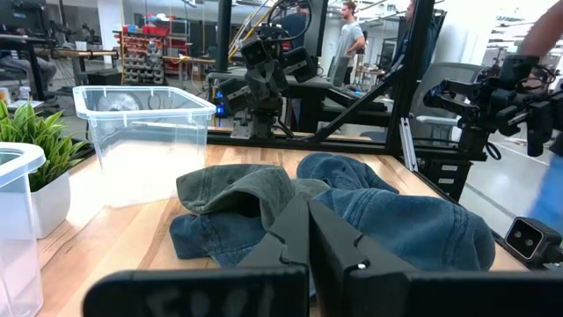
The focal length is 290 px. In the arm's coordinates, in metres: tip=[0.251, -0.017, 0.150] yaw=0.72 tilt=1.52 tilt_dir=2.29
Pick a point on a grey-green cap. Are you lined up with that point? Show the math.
Grey-green cap: pixel (230, 188)
Spot straight below the gripper: below the picture
Gap right in the picture ≈ -0.061 m
Gap up in the picture ≈ 0.182 m
Picture right, in the arm's axes = (cos(yaw), sin(yaw)) = (cos(0.72), sin(0.72)) = (0.752, 0.659)
Picture up, in the arm's axes = (-sin(yaw), cos(yaw)) = (-0.659, 0.752)
Move = gap right × picture right + gap up × picture up = -0.061 × (0.752, 0.659) + 0.182 × (-0.659, 0.752) = (-0.166, 0.097) m
Target = tip + move = (0.251, -0.017) + (-0.166, 0.097) = (0.085, 0.080) m
Distance to move = √((-0.166)² + 0.097²) = 0.192 m
Lined up (within 0.02 m)? 0.192 ≥ 0.02, so no
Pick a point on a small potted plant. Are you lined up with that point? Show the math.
Small potted plant: pixel (52, 201)
Spot straight below the gripper: below the picture
Gap right in the picture ≈ -0.286 m
Gap up in the picture ≈ 0.207 m
Picture right, in the arm's axes = (cos(yaw), sin(yaw)) = (cos(0.72), sin(0.72)) = (0.752, 0.659)
Picture up, in the arm's axes = (-sin(yaw), cos(yaw)) = (-0.659, 0.752)
Move = gap right × picture right + gap up × picture up = -0.286 × (0.752, 0.659) + 0.207 × (-0.659, 0.752) = (-0.351, -0.033) m
Target = tip + move = (0.251, -0.017) + (-0.351, -0.033) = (-0.100, -0.050) m
Distance to move = √((-0.351)² + (-0.033)²) = 0.353 m
Lined up (within 0.02 m)? 0.353 ≥ 0.02, so no
